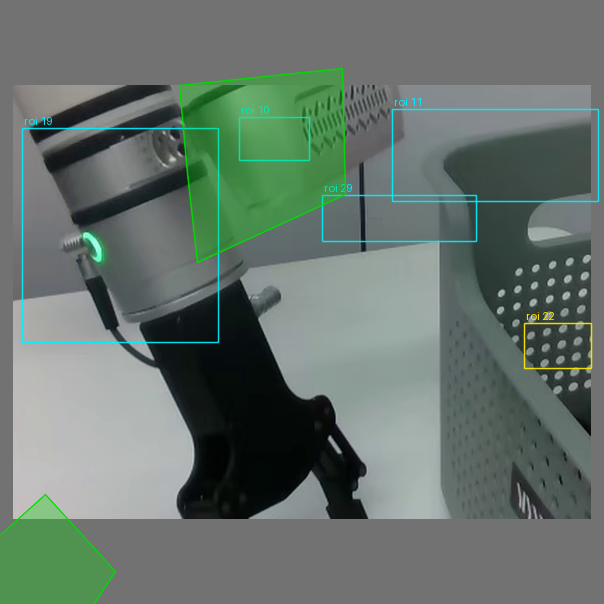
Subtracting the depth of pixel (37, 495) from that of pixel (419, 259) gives 0.240 meters.
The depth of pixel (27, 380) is 0.615 meters.
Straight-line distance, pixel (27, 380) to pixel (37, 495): 0.131 meters.
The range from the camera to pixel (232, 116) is 0.335 meters.
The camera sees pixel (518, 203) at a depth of 0.434 meters.
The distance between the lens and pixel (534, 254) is 0.451 meters.
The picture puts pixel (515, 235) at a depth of 0.442 meters.
